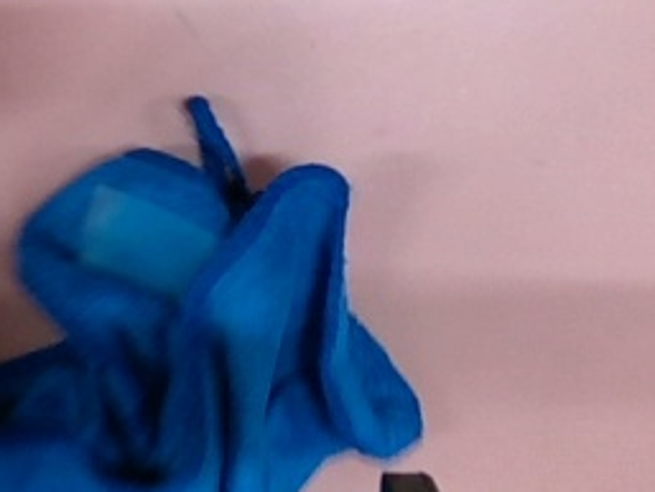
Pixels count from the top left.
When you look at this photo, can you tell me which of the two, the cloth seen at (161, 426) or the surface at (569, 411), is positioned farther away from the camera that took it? surface at (569, 411)
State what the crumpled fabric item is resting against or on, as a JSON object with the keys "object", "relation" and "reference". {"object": "crumpled fabric item", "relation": "on", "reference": "pale pinkish surface"}
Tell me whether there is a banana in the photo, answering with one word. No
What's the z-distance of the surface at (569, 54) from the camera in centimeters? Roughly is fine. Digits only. 26
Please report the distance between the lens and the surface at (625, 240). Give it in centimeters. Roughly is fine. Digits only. 28
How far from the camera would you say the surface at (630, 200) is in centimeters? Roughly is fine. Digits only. 28
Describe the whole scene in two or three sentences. A crumpled blue fabric item with a lighter rectangular patch and a thin loop or cord sticking up fills the lower left of the view. Behind it is a plain, pale pinkish surface that is otherwise mostly empty. A small dark object, possibly part of the gripper, pokes in at the bottom edge, and the image is slightly blurry.
